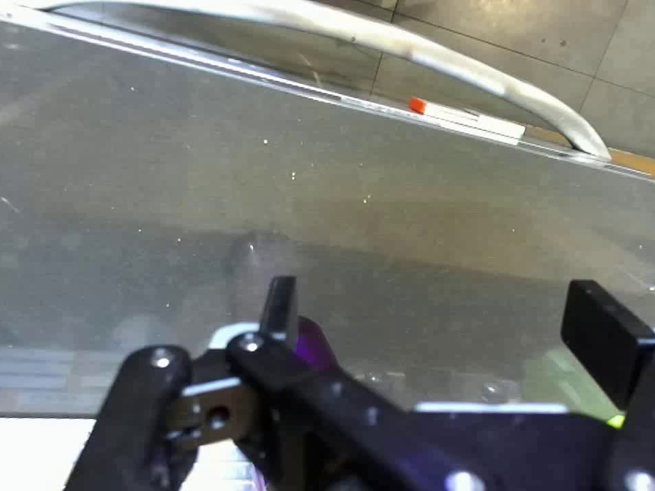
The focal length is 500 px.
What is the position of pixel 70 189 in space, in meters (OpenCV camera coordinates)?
(-0.168, -0.036, 0.332)

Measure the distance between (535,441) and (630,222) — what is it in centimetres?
43.7

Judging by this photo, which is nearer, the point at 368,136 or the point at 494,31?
the point at 368,136

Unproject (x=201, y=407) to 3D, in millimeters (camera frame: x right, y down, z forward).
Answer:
(-27, 35, 110)

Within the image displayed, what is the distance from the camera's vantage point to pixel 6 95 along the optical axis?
301 mm

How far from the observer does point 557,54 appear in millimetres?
1418

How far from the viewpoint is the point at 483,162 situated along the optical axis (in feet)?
1.28

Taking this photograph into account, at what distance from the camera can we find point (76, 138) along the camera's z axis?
32.0 cm

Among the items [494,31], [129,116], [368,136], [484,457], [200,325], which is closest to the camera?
[484,457]

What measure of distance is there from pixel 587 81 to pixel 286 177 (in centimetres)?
142.6

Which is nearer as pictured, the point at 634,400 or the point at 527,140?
the point at 634,400

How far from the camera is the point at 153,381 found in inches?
3.95

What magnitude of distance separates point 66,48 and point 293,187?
16.2cm

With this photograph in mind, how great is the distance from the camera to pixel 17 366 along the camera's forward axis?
1.239ft

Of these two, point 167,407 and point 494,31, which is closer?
point 167,407

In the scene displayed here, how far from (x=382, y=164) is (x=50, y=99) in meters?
0.22

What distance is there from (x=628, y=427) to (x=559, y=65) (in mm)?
1585

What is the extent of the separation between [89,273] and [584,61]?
4.982ft

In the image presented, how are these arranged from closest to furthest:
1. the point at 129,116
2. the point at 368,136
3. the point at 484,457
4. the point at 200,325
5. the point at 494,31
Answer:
the point at 484,457, the point at 129,116, the point at 368,136, the point at 200,325, the point at 494,31

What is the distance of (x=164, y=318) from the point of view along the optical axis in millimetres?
387

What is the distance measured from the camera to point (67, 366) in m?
0.39

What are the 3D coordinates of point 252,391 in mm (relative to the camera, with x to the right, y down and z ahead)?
(-16, 31, 107)

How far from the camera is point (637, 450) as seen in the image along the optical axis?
7.3 centimetres
